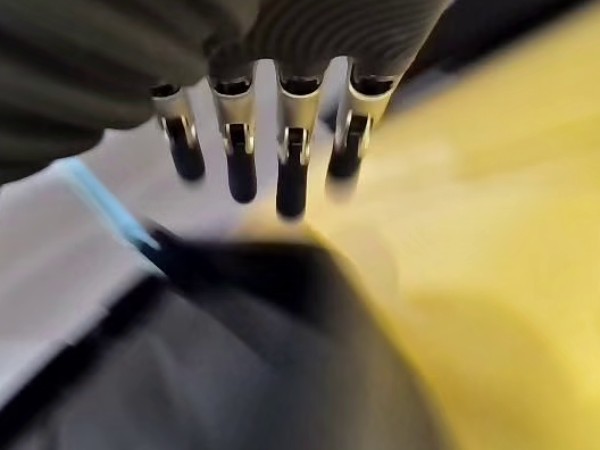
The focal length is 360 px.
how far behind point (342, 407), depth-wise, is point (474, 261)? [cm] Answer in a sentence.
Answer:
It's 3.5 cm farther away.
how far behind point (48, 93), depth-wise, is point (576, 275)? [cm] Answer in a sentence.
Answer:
It's 3.3 cm farther away.
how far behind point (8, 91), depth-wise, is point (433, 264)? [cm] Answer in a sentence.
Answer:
It's 7.0 cm farther away.
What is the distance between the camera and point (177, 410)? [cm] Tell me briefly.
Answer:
Estimated at 11.9 cm.
